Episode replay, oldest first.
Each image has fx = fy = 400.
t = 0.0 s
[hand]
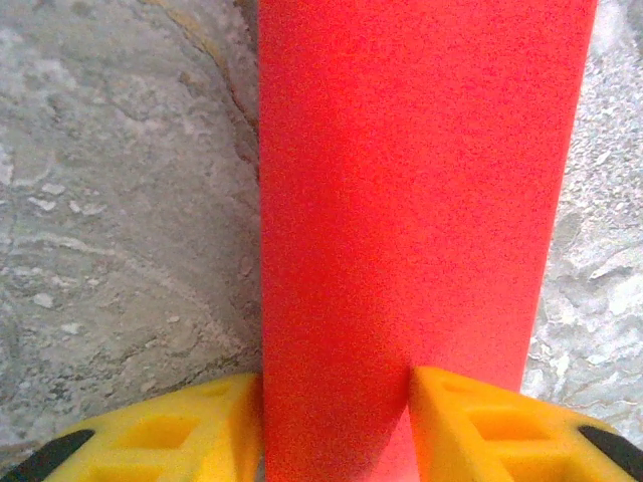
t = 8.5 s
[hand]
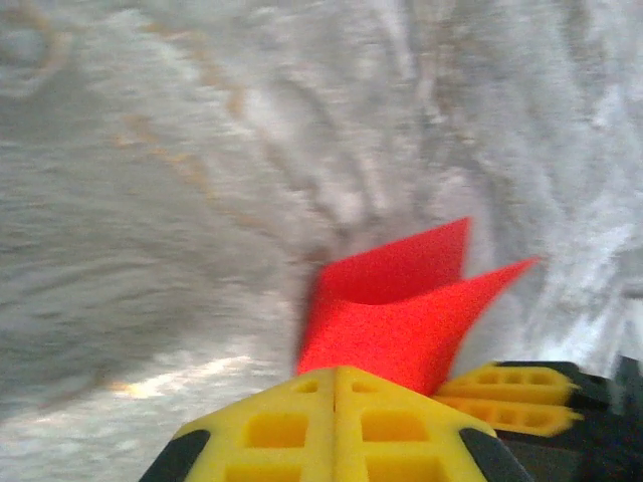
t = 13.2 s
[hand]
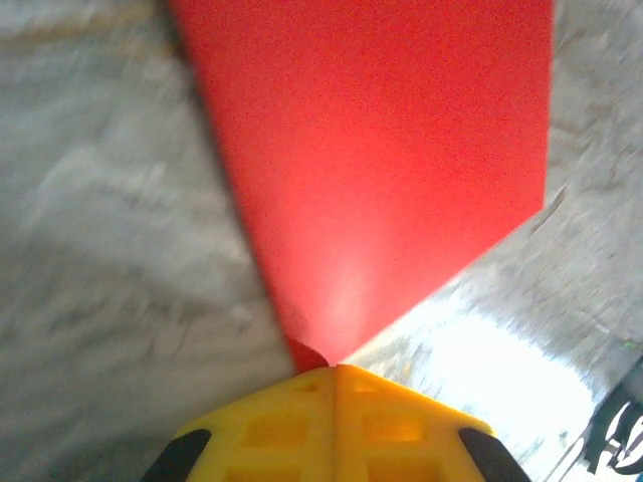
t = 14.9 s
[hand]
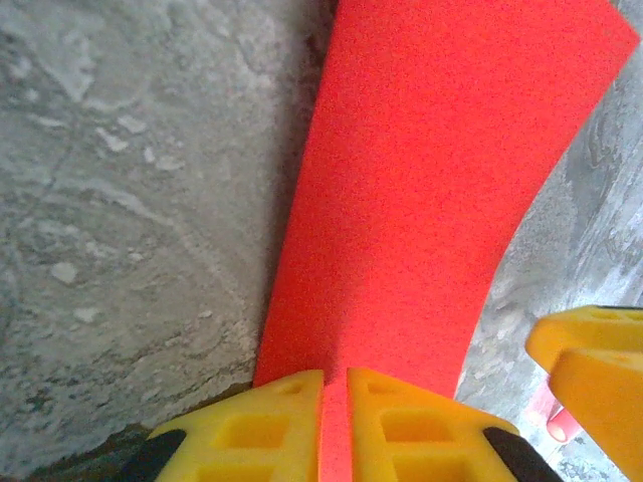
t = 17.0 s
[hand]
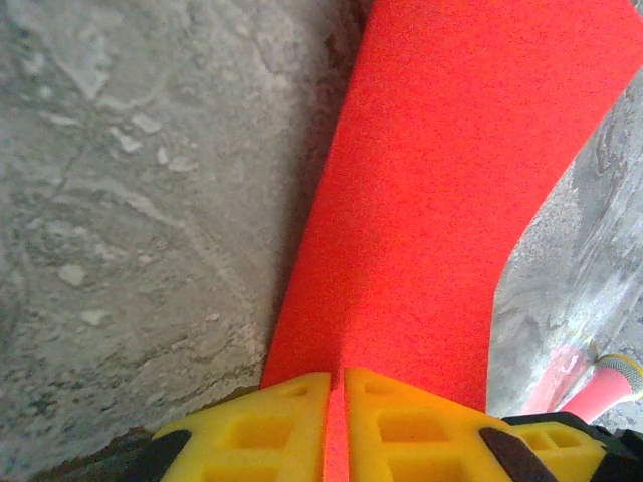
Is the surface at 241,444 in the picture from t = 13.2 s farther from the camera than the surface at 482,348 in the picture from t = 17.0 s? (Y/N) N
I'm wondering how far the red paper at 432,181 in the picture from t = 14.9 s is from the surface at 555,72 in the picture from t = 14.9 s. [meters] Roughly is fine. About 0.05 meters
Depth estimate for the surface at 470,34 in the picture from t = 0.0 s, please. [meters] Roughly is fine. About 0.07 meters
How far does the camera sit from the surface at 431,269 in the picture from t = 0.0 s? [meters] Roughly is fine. About 0.08 meters
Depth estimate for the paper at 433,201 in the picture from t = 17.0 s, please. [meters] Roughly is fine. About 0.09 meters
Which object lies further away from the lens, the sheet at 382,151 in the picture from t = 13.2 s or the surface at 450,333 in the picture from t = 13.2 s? The surface at 450,333 in the picture from t = 13.2 s
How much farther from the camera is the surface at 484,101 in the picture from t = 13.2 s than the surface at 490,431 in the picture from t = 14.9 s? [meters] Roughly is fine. 0.04 meters
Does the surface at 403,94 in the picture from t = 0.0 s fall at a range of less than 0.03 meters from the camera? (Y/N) N
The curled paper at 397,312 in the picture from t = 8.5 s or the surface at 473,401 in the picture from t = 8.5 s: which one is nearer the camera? The curled paper at 397,312 in the picture from t = 8.5 s
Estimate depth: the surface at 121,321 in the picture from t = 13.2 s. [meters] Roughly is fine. About 0.06 meters
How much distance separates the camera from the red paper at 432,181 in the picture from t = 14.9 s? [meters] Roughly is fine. About 0.09 meters
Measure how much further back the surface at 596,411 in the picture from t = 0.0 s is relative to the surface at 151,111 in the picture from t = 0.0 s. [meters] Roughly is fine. About 0.09 meters
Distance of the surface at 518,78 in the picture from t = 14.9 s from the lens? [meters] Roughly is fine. About 0.09 meters
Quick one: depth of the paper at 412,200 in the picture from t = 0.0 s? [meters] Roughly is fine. About 0.08 meters
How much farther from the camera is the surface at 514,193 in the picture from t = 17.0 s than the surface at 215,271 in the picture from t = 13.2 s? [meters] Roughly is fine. 0.05 meters
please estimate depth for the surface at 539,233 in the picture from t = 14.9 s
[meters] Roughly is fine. About 0.15 meters
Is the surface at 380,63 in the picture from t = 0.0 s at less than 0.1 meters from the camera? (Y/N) Y
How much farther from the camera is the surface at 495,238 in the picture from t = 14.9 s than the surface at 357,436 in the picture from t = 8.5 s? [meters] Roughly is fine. 0.06 meters
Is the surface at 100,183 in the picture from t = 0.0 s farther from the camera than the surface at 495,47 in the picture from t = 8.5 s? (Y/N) N
